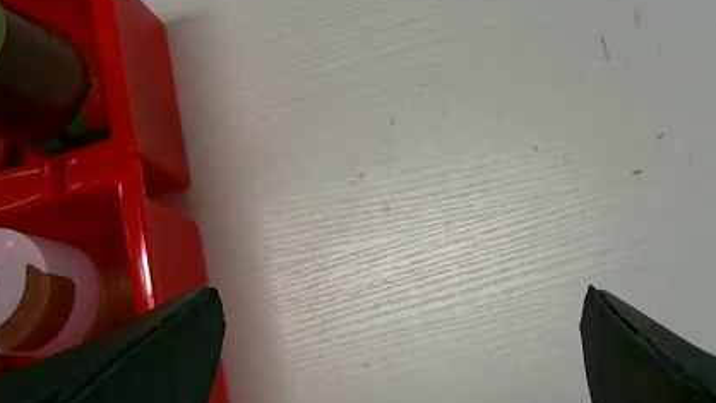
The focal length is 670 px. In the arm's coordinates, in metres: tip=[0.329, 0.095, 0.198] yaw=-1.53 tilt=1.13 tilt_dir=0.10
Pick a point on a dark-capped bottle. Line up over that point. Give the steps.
Dark-capped bottle: at (4, 71)
Spot straight below the gripper: (465, 355)
Gap right in the image ≈ -0.160 m
Gap up in the image ≈ 0.097 m
Image right, in the arm's axes = (cos(yaw), sin(yaw)) = (cos(-1.53), sin(-1.53)) = (0.041, -0.999)
Image up, in the arm's axes = (-sin(yaw), cos(yaw)) = (0.999, 0.041)
Move = gap right × image right + gap up × image up = -0.160 × (0.041, -0.999) + 0.097 × (0.999, 0.041) = (0.090, 0.164) m
Target = tip + move = (0.329, 0.095) + (0.090, 0.164) = (0.419, 0.259) m
Length of the move = √(0.090² + 0.164²) = 0.187 m
Lined up to begin with (within 0.02 m)? 0.187 ≥ 0.02, so no
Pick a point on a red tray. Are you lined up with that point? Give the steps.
Red tray: at (91, 196)
Spot straight below the gripper: (465, 355)
Gap right in the image ≈ -0.152 m
Gap up in the image ≈ 0.062 m
Image right, in the arm's axes = (cos(yaw), sin(yaw)) = (cos(-1.53), sin(-1.53)) = (0.041, -0.999)
Image up, in the arm's axes = (-sin(yaw), cos(yaw)) = (0.999, 0.041)
Move = gap right × image right + gap up × image up = -0.152 × (0.041, -0.999) + 0.062 × (0.999, 0.041) = (0.056, 0.154) m
Target = tip + move = (0.329, 0.095) + (0.056, 0.154) = (0.385, 0.249) m
Length of the move = √(0.056² + 0.154²) = 0.164 m
Lined up (within 0.02 m)? 0.164 ≥ 0.02, so no
